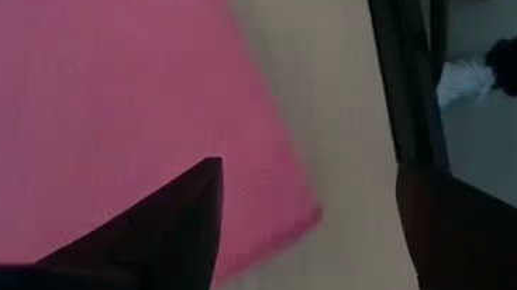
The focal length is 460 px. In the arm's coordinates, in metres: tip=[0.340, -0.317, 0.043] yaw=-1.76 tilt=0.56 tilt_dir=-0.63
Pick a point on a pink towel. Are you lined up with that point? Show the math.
Pink towel: pixel (41, 78)
Spot straight below the gripper: (275, 182)
Error right in the picture ≈ -0.071 m
Error up in the picture ≈ 0.030 m
Picture right, in the arm's axes = (cos(yaw), sin(yaw)) = (cos(-1.76), sin(-1.76)) = (-0.188, -0.982)
Picture up, in the arm's axes = (-sin(yaw), cos(yaw)) = (0.982, -0.188)
Move = error right × picture right + error up × picture up = -0.071 × (-0.188, -0.982) + 0.030 × (0.982, -0.188) = (0.043, 0.064) m
Target = tip + move = (0.340, -0.317) + (0.043, 0.064) = (0.383, -0.253) m
Length of the move = √(0.043² + 0.064²) = 0.077 m
Lined up (within 0.02 m)? 0.077 ≥ 0.02, so no
